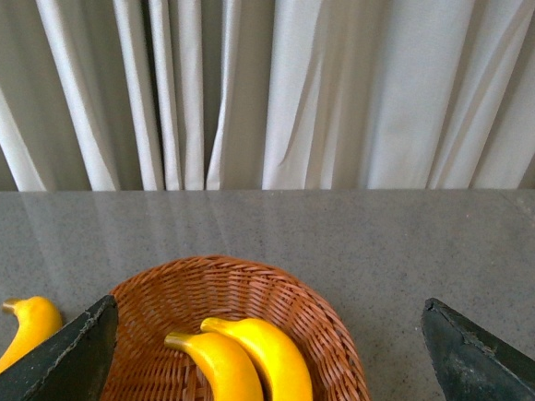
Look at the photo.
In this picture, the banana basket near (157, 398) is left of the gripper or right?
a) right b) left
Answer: b)
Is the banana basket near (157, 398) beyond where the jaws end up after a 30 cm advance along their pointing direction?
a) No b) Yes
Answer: a)
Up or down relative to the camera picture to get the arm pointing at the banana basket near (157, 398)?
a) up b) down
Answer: b)
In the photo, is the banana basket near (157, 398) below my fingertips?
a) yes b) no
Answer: a)
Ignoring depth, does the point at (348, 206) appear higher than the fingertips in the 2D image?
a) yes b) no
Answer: a)
